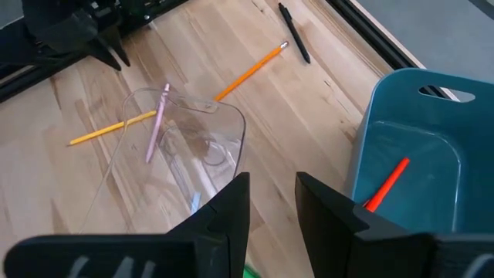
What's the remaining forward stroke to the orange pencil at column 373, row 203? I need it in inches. 8.4
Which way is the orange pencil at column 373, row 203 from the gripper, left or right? right
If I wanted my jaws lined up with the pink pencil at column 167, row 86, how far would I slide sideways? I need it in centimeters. 16.6 to the left
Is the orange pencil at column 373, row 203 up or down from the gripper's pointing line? down
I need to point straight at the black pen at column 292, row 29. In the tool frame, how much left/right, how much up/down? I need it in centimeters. 6.4 to the right, 8.4 up
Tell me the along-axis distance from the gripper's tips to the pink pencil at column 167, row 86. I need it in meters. 0.367
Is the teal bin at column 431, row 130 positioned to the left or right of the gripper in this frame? right
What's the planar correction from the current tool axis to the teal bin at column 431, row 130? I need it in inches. 10.4 to the right, 2.6 down
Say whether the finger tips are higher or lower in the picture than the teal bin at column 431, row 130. lower
